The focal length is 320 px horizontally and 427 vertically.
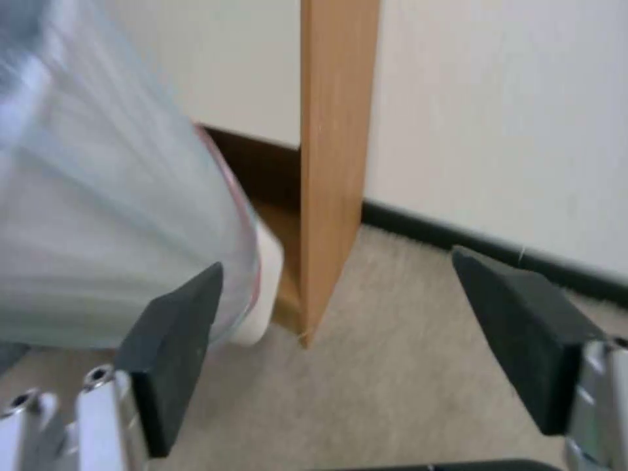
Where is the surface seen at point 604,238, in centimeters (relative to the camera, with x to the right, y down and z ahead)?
(61.1, 0.3, 66.6)

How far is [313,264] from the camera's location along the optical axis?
0.514 m

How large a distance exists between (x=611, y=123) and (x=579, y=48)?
12.6 centimetres

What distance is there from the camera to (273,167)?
81.6 cm

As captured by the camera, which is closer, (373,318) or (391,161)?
(373,318)

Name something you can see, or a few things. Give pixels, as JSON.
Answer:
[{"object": "bagged can", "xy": [111, 216]}]

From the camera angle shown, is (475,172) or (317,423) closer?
(317,423)

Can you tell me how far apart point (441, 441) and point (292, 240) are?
14.41 inches

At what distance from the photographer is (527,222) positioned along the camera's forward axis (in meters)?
0.711

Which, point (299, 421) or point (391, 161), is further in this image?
point (391, 161)

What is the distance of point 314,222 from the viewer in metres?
0.491

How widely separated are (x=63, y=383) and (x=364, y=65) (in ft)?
2.131

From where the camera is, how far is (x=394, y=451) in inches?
17.88

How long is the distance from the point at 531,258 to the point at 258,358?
2.069 ft

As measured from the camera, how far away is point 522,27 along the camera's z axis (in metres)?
0.569

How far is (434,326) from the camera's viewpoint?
1.970 ft

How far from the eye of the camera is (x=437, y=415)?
1.616 ft

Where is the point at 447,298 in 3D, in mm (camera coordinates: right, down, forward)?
(269, 95, 645)
